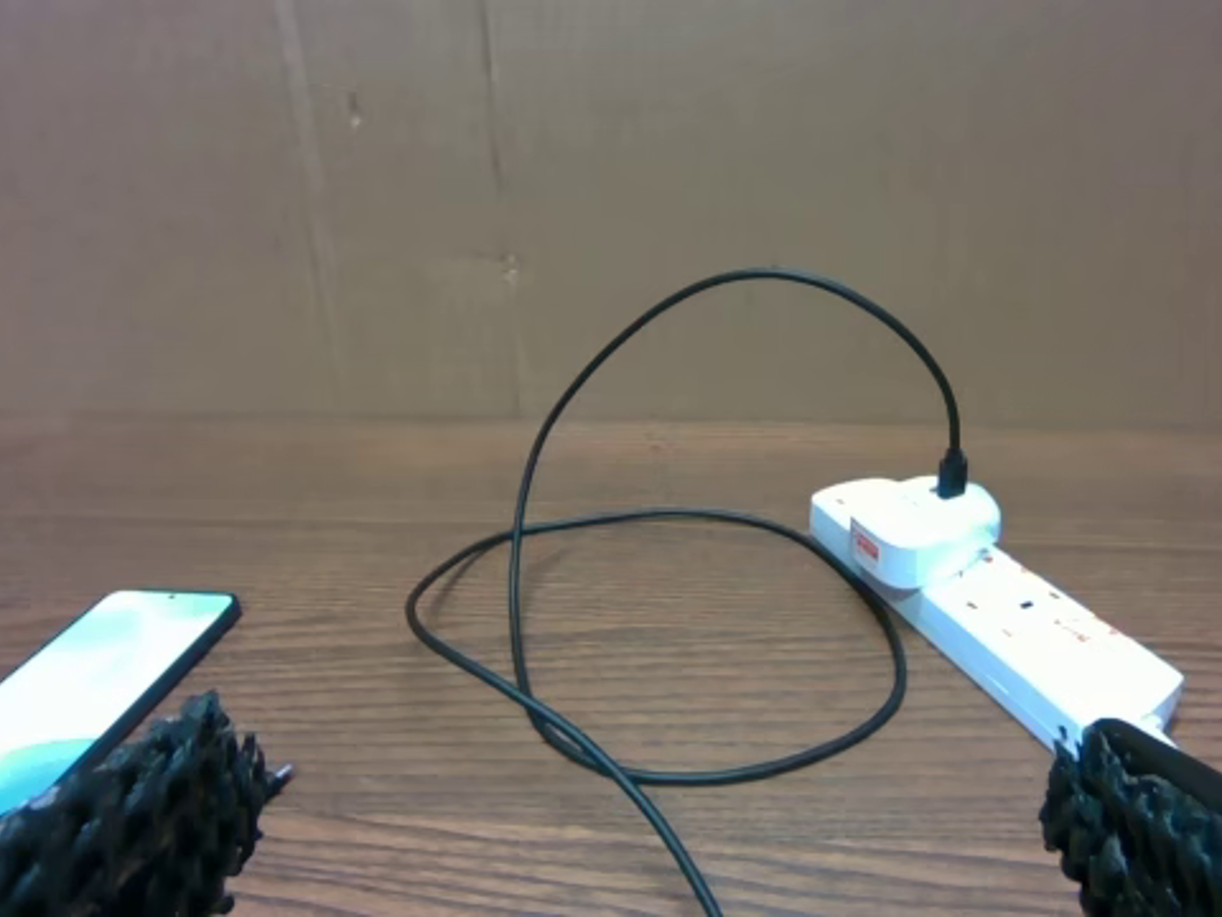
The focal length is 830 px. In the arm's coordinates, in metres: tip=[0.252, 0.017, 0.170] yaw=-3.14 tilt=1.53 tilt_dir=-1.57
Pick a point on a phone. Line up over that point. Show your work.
Phone: at (57, 714)
Spot straight below the gripper: below the image
Gap right in the image ≈ -0.271 m
Gap up in the image ≈ 0.192 m
Image right, in the arm's axes = (cos(yaw), sin(yaw)) = (cos(-3.14), sin(-3.14)) = (-1.000, -0.002)
Image up, in the arm's axes = (-sin(yaw), cos(yaw)) = (0.002, -1.000)
Move = gap right · image right + gap up · image up = -0.271 · (-1.000, -0.002) + 0.192 · (0.002, -1.000) = (0.271, -0.191) m
Goal = tip + move = (0.252, 0.017) + (0.271, -0.191) = (0.523, -0.174) m
Length of the move = √(0.271² + (-0.191)²) = 0.332 m
Lined up before moving (within 0.02 m)? 0.332 ≥ 0.02, so no
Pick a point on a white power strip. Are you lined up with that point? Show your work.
White power strip: at (1065, 671)
Spot straight below the gripper: below the image
Gap right in the image ≈ 0.153 m
Gap up in the image ≈ 0.191 m
Image right, in the arm's axes = (cos(yaw), sin(yaw)) = (cos(-3.14), sin(-3.14)) = (-1.000, -0.002)
Image up, in the arm's axes = (-sin(yaw), cos(yaw)) = (0.002, -1.000)
Move = gap right · image right + gap up · image up = 0.153 · (-1.000, -0.002) + 0.191 · (0.002, -1.000) = (-0.153, -0.191) m
Goal = tip + move = (0.252, 0.017) + (-0.153, -0.191) = (0.099, -0.174) m
Length of the move = √((-0.153)² + (-0.191)²) = 0.245 m
Lined up (within 0.02 m)? 0.245 ≥ 0.02, so no
